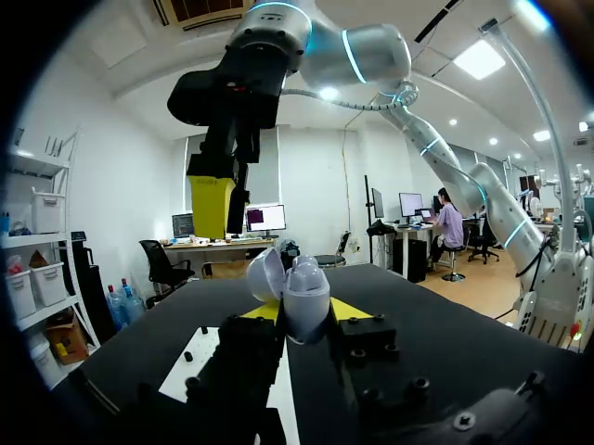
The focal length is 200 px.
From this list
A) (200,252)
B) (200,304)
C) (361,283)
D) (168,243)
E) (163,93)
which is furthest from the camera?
(200,252)

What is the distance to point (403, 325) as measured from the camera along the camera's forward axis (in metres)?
0.265

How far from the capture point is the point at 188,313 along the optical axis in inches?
13.63

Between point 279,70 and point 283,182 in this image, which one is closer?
point 279,70

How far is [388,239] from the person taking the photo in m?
2.710

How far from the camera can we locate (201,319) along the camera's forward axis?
1.077 ft

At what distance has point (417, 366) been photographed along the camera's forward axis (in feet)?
0.533

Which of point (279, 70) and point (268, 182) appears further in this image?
point (268, 182)

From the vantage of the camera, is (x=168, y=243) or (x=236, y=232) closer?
(x=236, y=232)

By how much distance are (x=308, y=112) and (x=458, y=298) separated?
2.991 m

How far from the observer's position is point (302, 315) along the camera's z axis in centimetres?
8.4

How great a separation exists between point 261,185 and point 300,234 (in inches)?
37.01

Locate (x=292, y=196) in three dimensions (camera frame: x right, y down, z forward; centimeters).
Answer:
(-19.7, -45.2, 290.3)

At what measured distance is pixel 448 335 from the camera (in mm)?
200

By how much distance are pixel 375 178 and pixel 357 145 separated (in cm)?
67.8

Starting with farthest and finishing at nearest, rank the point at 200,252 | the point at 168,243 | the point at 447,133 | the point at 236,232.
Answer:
the point at 447,133 > the point at 200,252 > the point at 168,243 > the point at 236,232

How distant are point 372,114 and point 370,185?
45.78 inches

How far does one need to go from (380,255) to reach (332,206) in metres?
1.059

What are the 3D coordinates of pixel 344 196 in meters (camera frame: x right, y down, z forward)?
(0.608, -0.473, 3.004)

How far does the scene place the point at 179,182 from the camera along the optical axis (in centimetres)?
268.5

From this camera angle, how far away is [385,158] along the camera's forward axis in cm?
291.4

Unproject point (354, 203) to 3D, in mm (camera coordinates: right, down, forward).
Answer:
(762, -361, 3026)

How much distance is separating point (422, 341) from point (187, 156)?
3555 millimetres
